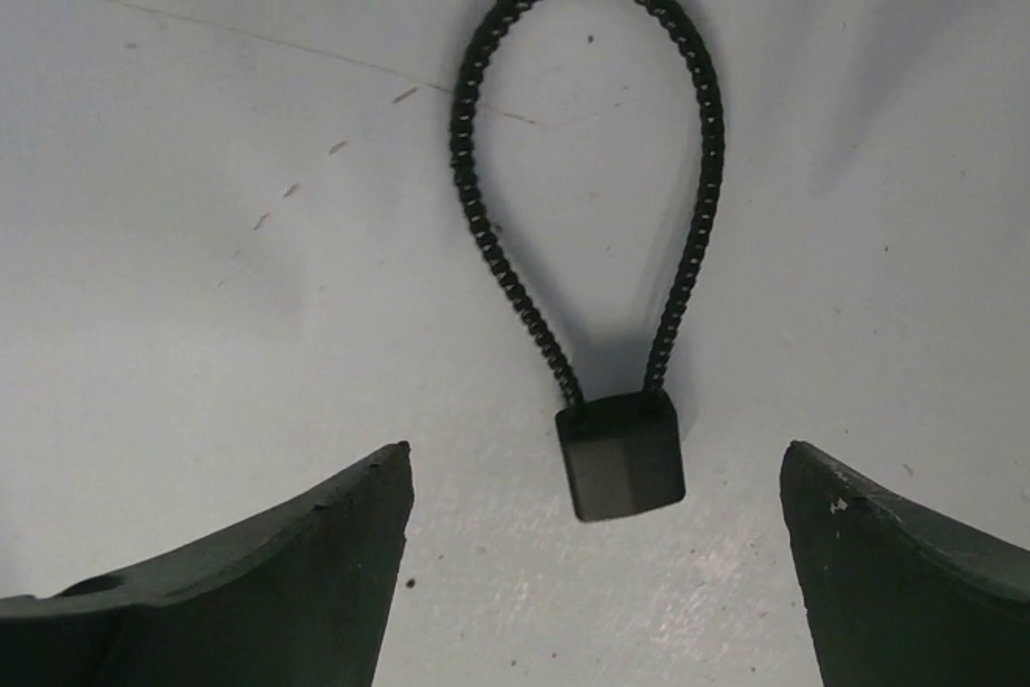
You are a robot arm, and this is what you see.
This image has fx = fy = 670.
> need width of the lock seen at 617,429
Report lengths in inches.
1.3in
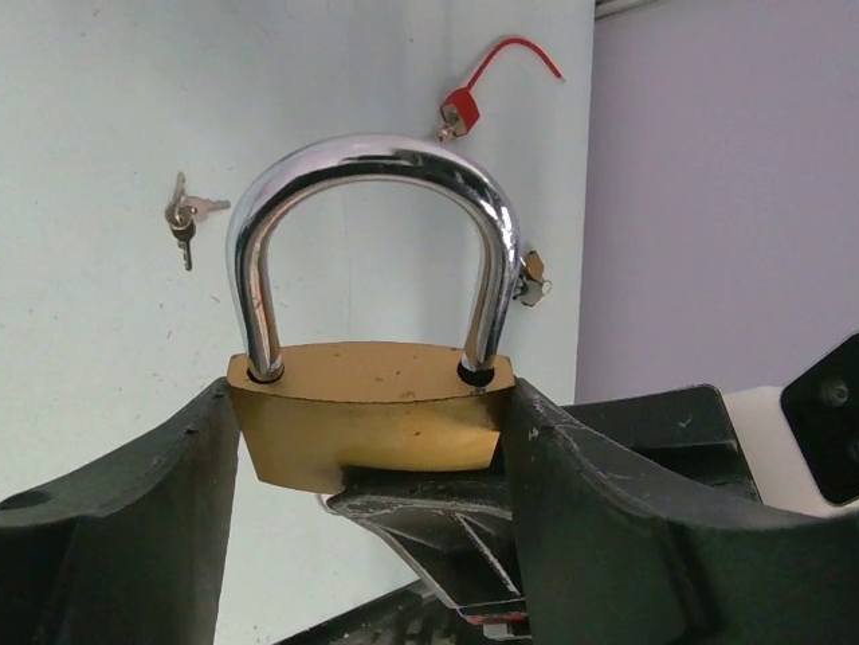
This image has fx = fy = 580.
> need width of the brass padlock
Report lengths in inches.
2.2in
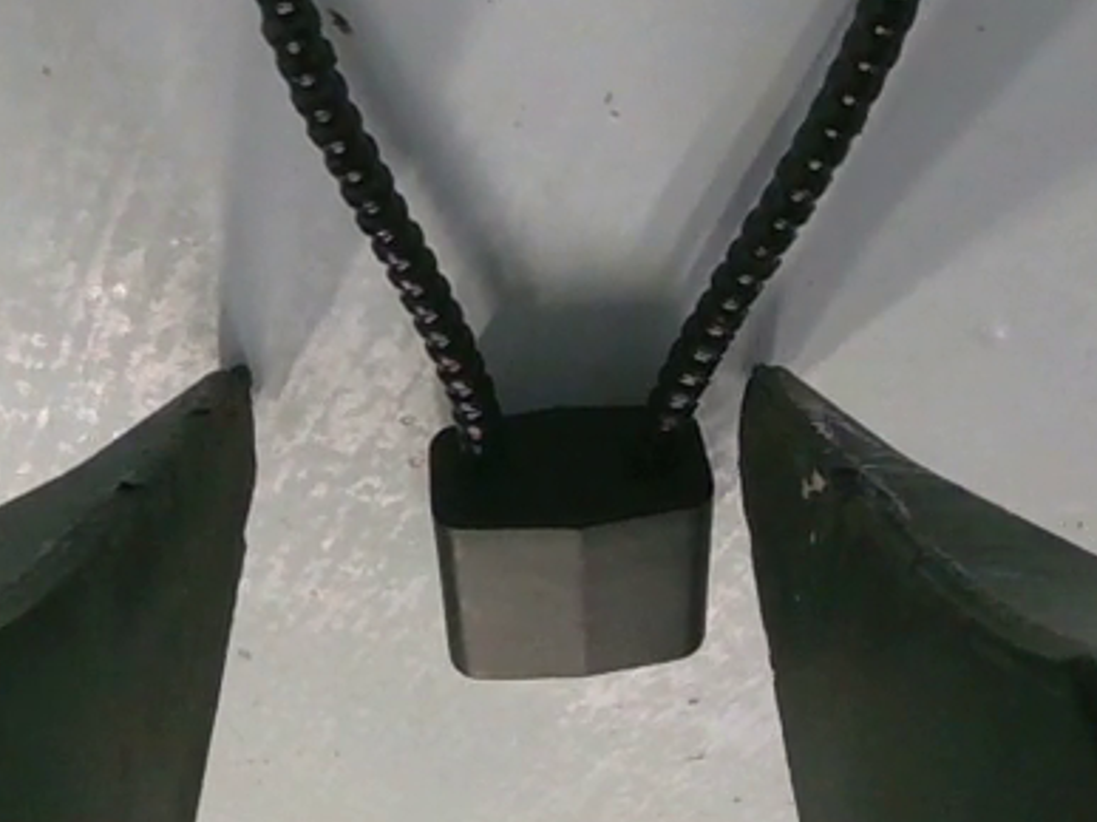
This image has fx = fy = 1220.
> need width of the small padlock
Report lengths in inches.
1.3in
